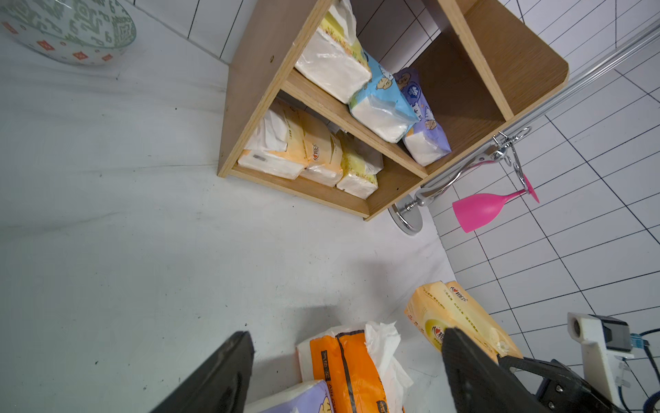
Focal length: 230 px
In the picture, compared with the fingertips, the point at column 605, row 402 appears lower.
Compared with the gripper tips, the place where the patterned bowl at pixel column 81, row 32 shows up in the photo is higher.
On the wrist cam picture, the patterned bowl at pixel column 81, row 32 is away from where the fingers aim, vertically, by 13.9 centimeters up.
